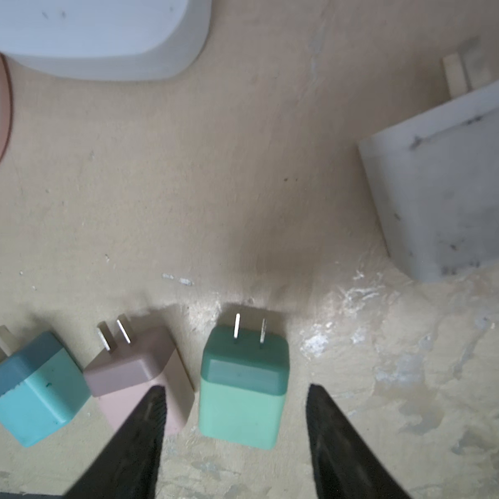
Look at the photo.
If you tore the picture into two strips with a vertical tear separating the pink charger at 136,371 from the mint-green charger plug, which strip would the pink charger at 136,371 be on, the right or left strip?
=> left
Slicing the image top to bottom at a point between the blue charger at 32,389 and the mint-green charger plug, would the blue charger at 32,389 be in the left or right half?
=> left
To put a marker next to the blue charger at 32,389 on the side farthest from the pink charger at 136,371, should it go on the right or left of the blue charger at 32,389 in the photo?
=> left
